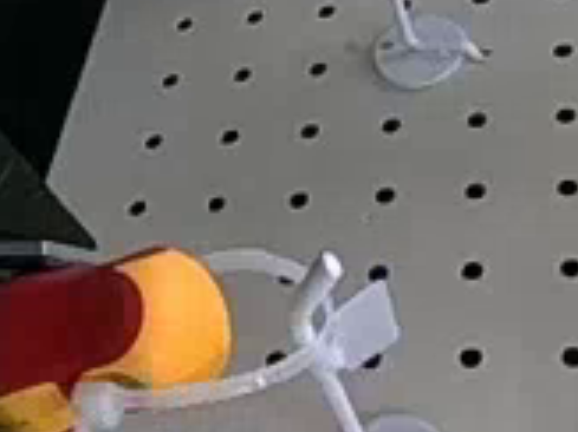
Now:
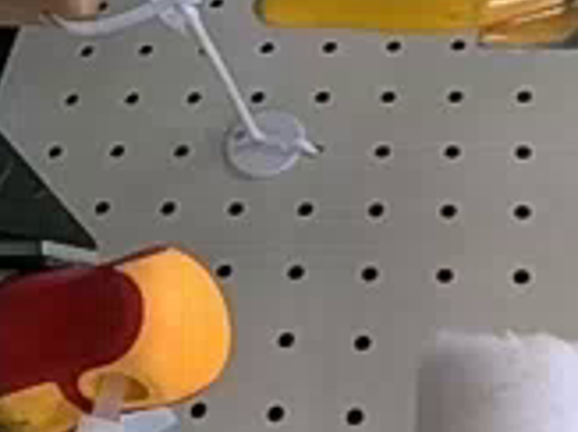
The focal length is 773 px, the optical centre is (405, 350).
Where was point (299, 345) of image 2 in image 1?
[489, 276]
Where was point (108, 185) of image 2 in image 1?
[234, 113]
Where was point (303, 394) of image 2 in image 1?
[503, 333]
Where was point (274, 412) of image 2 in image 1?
[469, 356]
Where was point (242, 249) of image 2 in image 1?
[405, 170]
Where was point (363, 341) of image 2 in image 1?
[571, 266]
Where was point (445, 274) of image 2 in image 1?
out of view
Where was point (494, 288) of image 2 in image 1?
out of view
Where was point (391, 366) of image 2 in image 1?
out of view
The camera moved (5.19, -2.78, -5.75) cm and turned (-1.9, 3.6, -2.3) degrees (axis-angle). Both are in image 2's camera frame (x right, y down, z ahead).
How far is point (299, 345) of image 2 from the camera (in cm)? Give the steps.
In image 1: (489, 276)
Lens distortion: small
Corrected for the turn = (489, 276) rotated by (1.9, -3.6, 2.3) degrees = (444, 253)
Disparity in x = 444 - 299 = 145 px
Pixels from centre = 444 - 405 = 39 px
Depth = (focal length · move right - pixels from centre · move ahead) / disparity = (773 · 5.19 - 39 · (-5.75)) / 145 = (4011.87 - (-224.25)) / 145 = 4236.12 / 145 = 29.2 cm
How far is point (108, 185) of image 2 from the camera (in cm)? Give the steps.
In image 1: (234, 113)
Lens distortion: small
Corrected for the turn = (234, 113) rotated by (1.9, -3.6, 2.3) degrees = (191, 73)
Disparity in y = 73 - 185 = -112 px
Pixels from centre = 73 - 350 = -277 px
Depth = (focal length · move down - pixels from centre · move ahead) / disparity = (773 · (-2.78) - (-277) · (-5.75)) / (-112) = (-2148.94 - 1592.75) / (-112) = -3741.69 / (-112) = 33.4 cm
